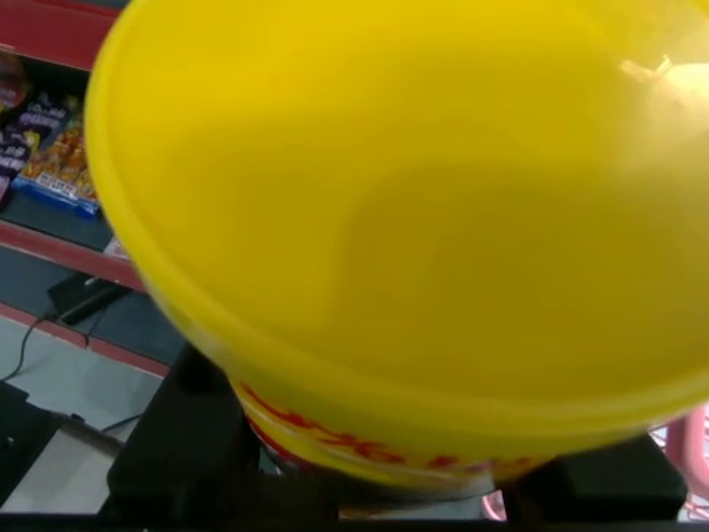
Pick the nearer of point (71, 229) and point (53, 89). point (71, 229)
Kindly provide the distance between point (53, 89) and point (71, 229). 12.6 inches
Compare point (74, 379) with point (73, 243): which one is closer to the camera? point (73, 243)
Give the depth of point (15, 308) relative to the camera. 42.9 inches
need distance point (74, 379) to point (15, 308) 8.5 inches
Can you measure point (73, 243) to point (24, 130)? 10.3 inches
